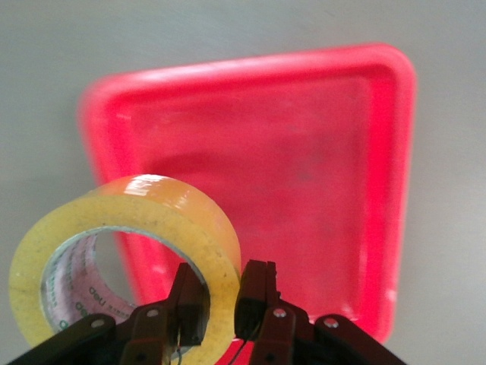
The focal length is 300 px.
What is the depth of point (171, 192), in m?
0.133
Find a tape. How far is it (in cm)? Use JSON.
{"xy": [58, 287], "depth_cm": 14.0}
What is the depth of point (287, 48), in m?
0.242
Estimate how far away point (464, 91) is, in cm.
26.8
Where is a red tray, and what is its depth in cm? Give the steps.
Position in the image: (294, 140)
Opposite edges: (94, 169), (405, 194)
Span in pixels = sqrt((405 - 94)^2 + (194 - 169)^2) = 312 px
Real span ≈ 27.5 cm
Distance from the camera = focal length * real span / span in pixels = 300 * 27.5 / 312 = 26.4 cm
